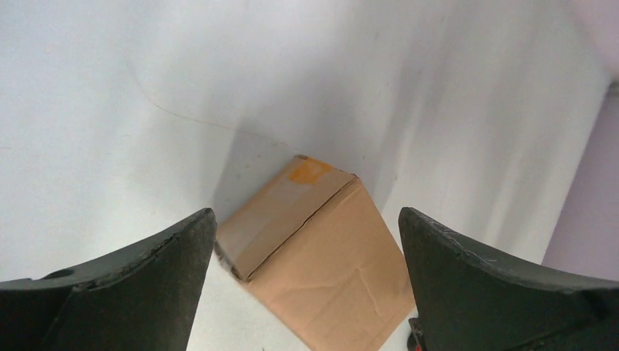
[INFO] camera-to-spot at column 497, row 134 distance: 0.508 metres
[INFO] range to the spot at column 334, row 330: 0.266 metres
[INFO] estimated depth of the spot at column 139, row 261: 0.084 metres
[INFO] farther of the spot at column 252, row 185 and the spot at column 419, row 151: the spot at column 419, row 151
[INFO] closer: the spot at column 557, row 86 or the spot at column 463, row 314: the spot at column 463, row 314
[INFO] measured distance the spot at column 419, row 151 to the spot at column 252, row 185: 0.236 metres
